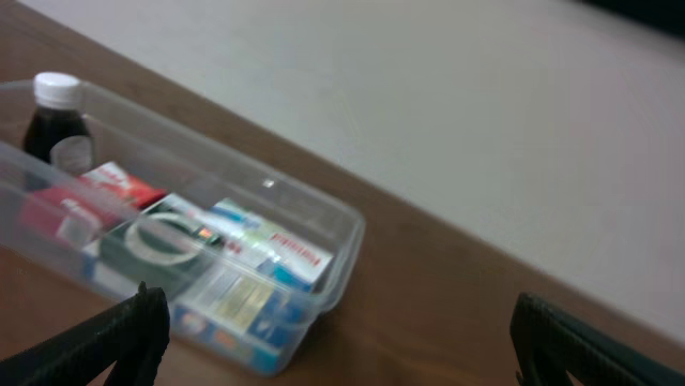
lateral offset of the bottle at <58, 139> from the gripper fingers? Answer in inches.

Left 9.6 in.

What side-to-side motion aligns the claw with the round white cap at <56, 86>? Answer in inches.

Left 9.2 in.

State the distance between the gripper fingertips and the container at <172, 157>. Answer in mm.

314 mm.

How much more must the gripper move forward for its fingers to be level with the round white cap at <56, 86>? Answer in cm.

21.8 cm.

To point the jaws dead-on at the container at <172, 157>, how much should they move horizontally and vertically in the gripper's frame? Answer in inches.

Left 6.7 in and down 1.7 in.

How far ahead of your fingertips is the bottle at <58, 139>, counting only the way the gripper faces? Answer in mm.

215 mm.

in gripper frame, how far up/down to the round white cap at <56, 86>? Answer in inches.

Up 1.3 in.

